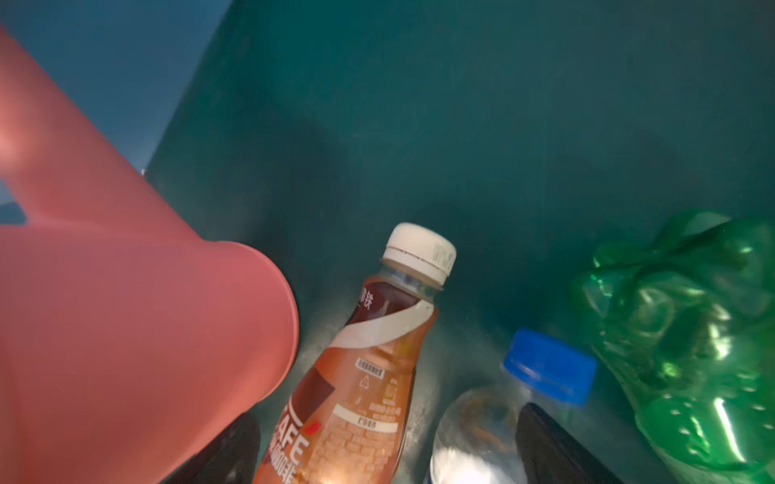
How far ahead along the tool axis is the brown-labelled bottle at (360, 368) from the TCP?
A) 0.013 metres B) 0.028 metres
A
